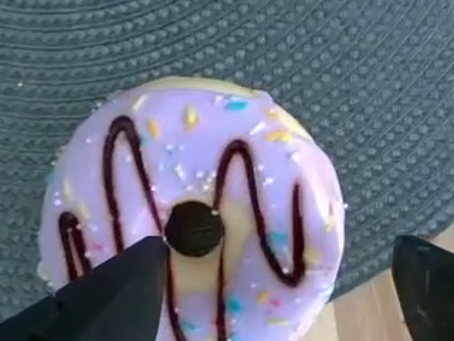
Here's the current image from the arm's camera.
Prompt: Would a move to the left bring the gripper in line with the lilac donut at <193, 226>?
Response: Yes.

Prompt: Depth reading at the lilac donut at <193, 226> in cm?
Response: Approximately 12.6 centimetres.

